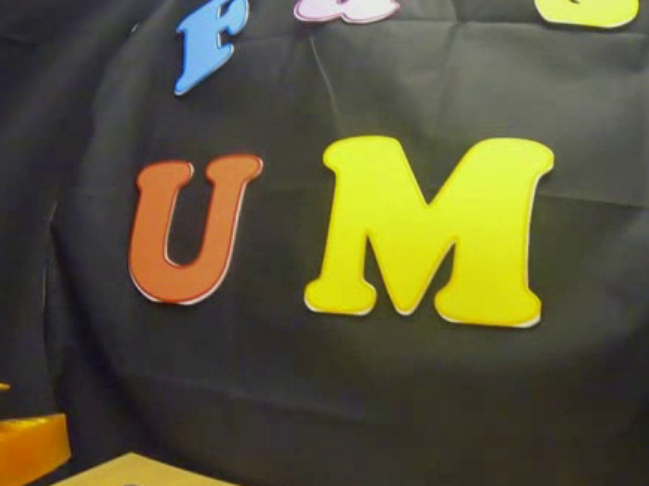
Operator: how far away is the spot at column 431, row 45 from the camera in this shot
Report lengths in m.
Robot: 0.777 m.
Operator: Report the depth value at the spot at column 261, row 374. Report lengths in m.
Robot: Somewhere near 0.773 m.
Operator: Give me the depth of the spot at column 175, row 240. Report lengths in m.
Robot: The depth is 0.901 m.
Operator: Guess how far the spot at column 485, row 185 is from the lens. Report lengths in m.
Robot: Roughly 0.667 m from the viewpoint.
